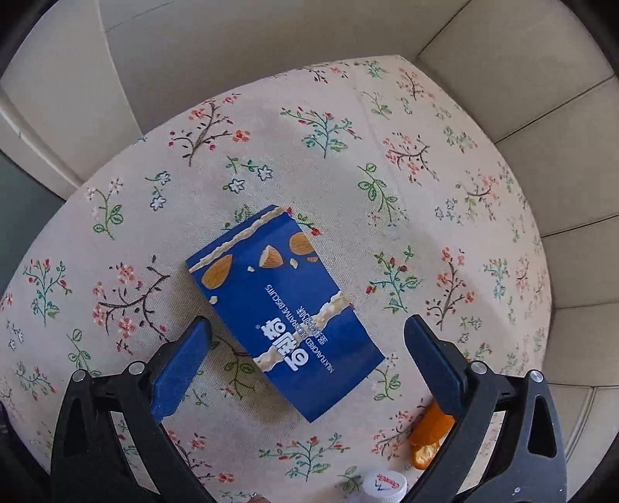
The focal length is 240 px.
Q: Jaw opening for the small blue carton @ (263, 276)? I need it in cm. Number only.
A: 5.3
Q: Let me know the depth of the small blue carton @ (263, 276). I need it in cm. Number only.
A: 10.6
